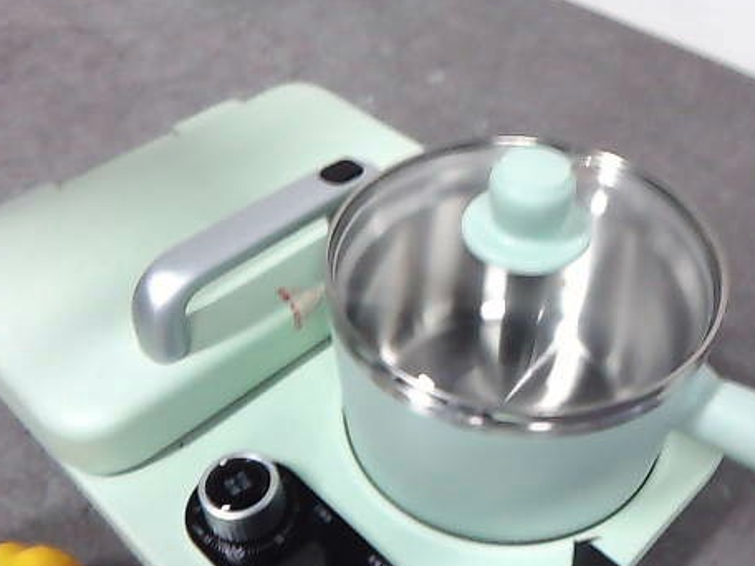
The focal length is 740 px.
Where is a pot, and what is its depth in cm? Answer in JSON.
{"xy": [525, 252], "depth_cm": 27.5}
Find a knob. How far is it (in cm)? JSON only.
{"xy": [239, 492], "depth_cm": 31.0}
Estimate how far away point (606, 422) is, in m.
0.263
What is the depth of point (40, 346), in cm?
34.1
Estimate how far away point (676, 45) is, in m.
0.711
